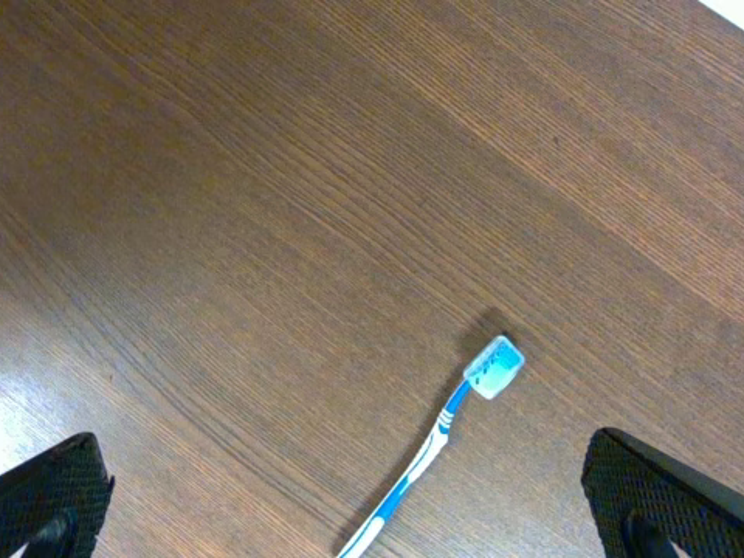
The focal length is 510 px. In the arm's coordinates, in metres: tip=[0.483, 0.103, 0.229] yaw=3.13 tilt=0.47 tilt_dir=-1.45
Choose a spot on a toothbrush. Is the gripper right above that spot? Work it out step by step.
Toothbrush: pixel (493, 369)
Spot straight below the gripper: (375, 336)
Error right in the image ≈ 0.074 m
Error up in the image ≈ -0.019 m
Image right, in the arm's axes = (cos(yaw), sin(yaw)) = (cos(3.13), sin(3.13)) = (-1.000, 0.012)
Image up, in the arm's axes = (-sin(yaw), cos(yaw)) = (-0.012, -1.000)
Move = error right × image right + error up × image up = 0.074 × (-1.000, 0.012) + (-0.019) × (-0.012, -1.000) = (-0.074, 0.020) m
New position = tip + move = (0.483, 0.103) + (-0.074, 0.020) = (0.409, 0.123) m
Distance to move = √((-0.074)² + 0.020²) = 0.077 m
Lined up (within 0.02 m)? 0.077 ≥ 0.02, so no
